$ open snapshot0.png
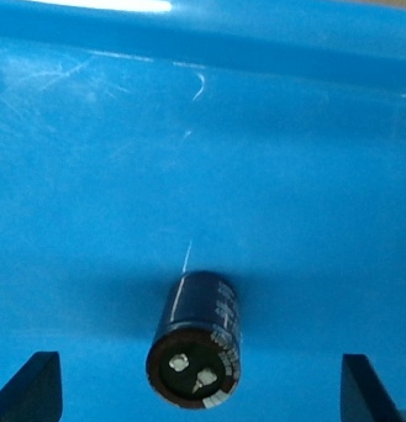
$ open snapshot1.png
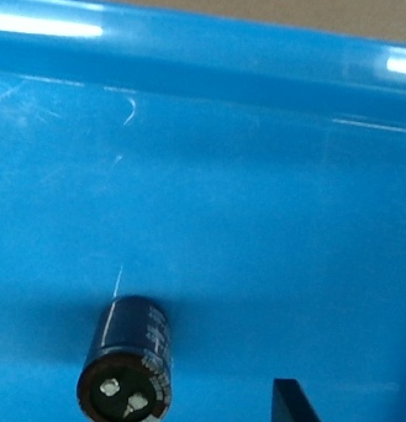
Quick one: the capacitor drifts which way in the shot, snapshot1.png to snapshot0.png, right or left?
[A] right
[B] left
[A] right
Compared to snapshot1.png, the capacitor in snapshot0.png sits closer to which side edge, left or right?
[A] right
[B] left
[A] right
